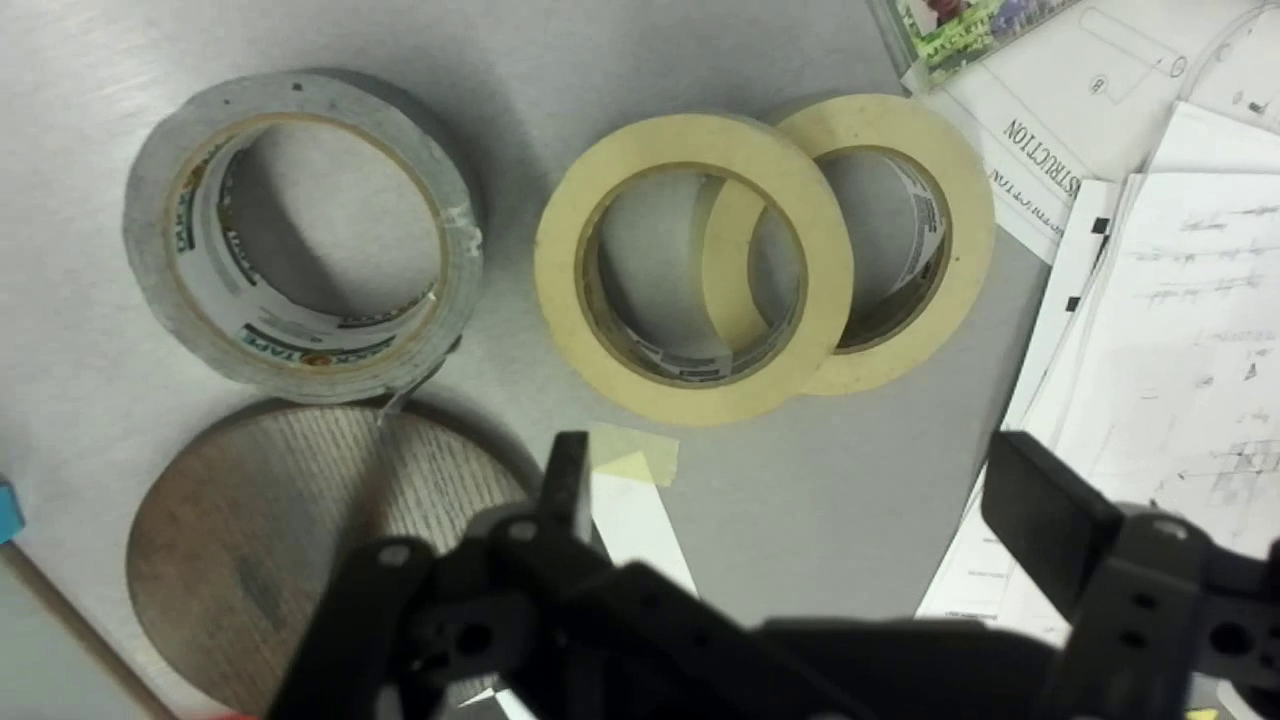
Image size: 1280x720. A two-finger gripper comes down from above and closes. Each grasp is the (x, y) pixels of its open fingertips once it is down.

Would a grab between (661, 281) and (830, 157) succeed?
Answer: Yes

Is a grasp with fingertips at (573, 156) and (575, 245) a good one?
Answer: No

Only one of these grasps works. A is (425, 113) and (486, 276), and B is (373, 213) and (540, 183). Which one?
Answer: B

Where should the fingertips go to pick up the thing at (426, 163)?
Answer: [[390, 285], [466, 359]]

